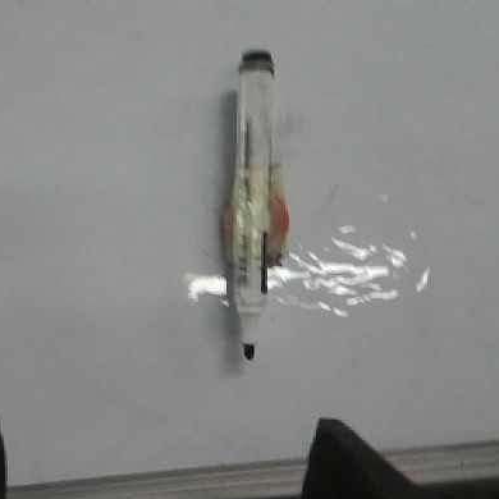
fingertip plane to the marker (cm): 16.5
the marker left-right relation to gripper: right
